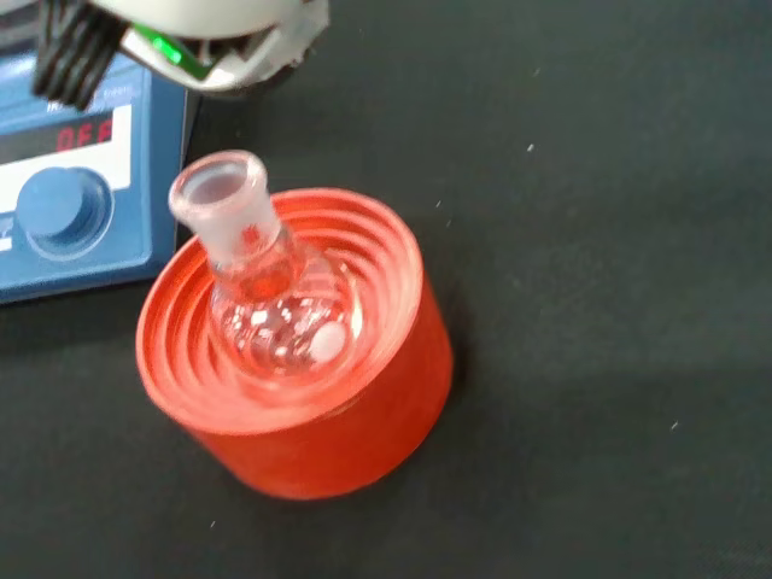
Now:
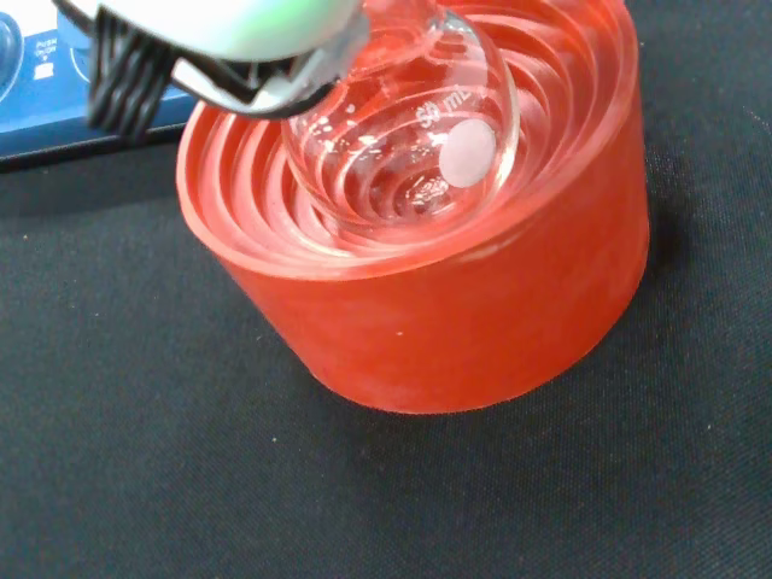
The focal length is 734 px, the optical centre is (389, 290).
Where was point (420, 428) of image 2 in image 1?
[311, 509]
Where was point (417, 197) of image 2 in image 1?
[300, 362]
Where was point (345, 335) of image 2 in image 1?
[259, 459]
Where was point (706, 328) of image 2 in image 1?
[482, 430]
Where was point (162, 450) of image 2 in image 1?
[130, 540]
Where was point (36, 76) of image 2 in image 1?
[1, 248]
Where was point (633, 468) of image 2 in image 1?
[440, 523]
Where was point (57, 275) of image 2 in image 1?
[27, 409]
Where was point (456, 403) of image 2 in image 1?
[333, 491]
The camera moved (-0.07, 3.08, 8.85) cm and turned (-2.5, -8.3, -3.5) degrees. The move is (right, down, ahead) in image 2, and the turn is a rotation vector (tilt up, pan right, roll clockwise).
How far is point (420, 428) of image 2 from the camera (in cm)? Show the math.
In image 1: (311, 509)
Lens distortion: small
With the camera's turn undone = (311, 509) rotated by (2.5, 8.3, 3.5) degrees = (406, 471)
Parallax in y = 471 - 428 = 43 px
Pixels from centre = 471 - 290 = 181 px
Depth = (focal length * move down - pixels from centre * move ahead) / parallax = (734 * 3.08 - 181 * 8.85) / 43 = (2260.72 - 1601.85) / 43 = 658.87 / 43 = 15.3 cm
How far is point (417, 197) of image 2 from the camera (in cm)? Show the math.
In image 1: (300, 362)
Lens distortion: small
With the camera's turn undone = (300, 362) rotated by (2.5, 8.3, 3.5) degrees = (404, 327)
Parallax in y = 327 - 197 = 130 px
Pixels from centre = 327 - 290 = 37 px
Depth = (focal length * move down - pixels from centre * move ahead) / parallax = (734 * 3.08 - 37 * 8.85) / 130 = (2260.72 - 327.45) / 130 = 1933.27 / 130 = 14.9 cm
